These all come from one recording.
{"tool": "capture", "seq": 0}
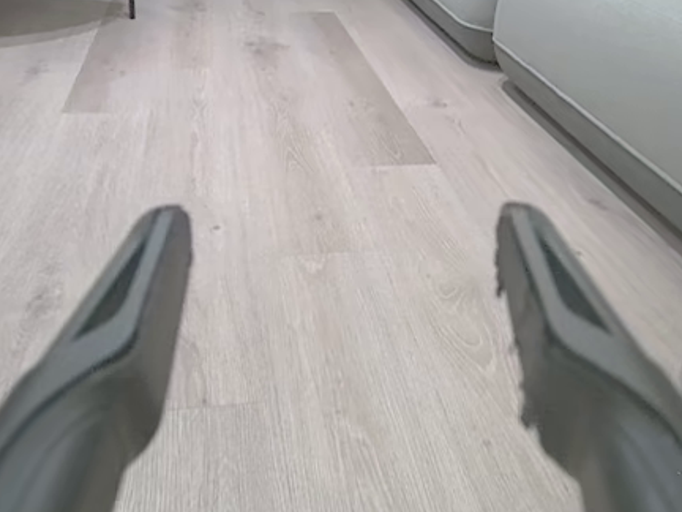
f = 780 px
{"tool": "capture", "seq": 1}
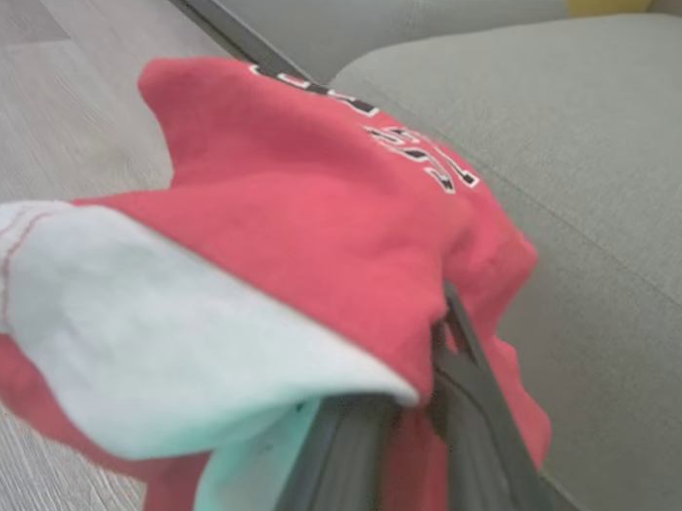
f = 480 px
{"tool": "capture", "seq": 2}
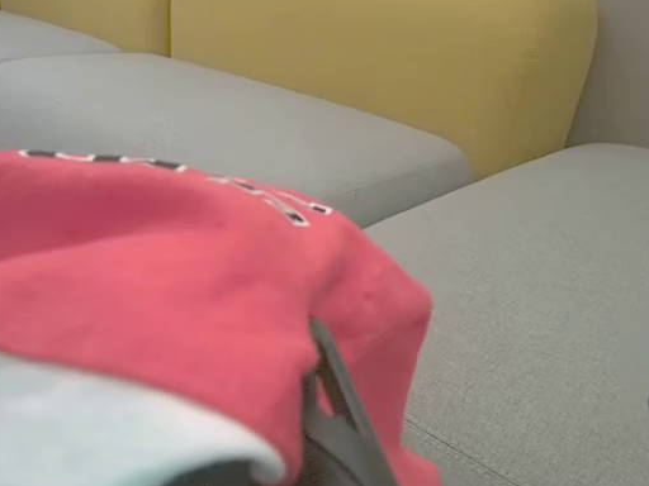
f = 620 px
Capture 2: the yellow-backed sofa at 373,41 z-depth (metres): 1.43
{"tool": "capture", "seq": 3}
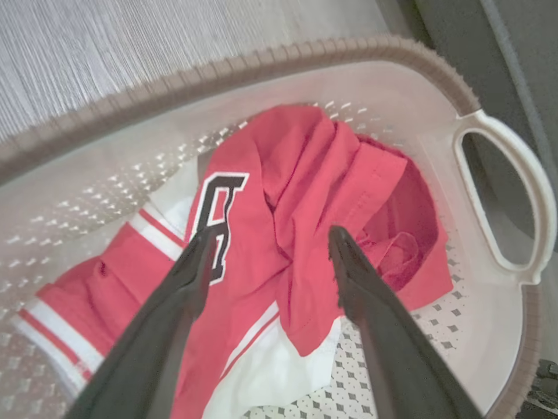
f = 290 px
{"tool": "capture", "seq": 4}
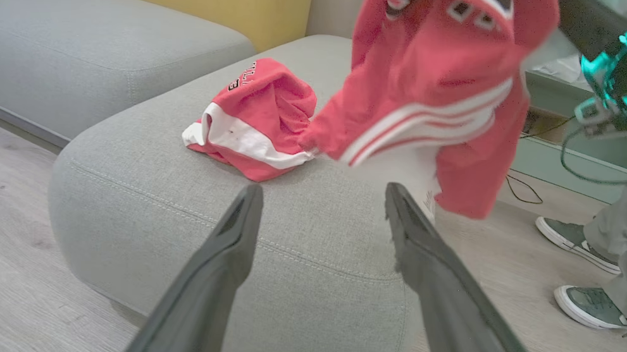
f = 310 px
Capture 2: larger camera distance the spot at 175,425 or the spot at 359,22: spot at 359,22
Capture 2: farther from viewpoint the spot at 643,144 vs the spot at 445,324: spot at 643,144
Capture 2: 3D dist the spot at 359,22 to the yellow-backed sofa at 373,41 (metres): 0.06
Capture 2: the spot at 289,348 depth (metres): 0.09
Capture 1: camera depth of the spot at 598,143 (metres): 0.41
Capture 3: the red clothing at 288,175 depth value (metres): 0.17
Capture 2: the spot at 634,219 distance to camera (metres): 0.88
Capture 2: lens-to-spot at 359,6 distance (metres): 1.44
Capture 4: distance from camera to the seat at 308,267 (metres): 0.36
